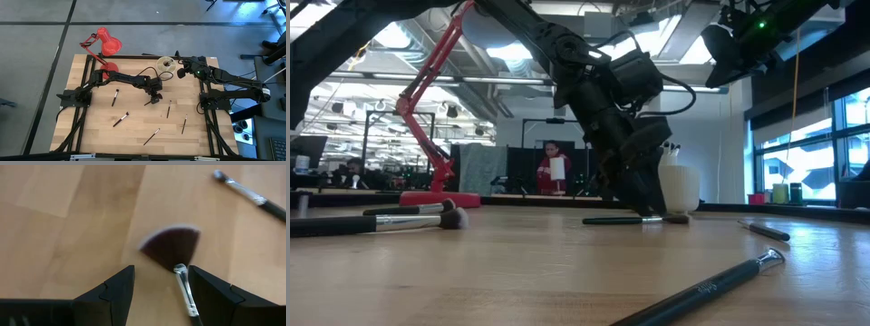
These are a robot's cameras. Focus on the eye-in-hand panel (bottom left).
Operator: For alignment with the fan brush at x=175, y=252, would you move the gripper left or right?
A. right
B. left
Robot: A. right
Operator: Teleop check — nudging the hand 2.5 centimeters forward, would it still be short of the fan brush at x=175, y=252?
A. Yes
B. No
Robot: B. No
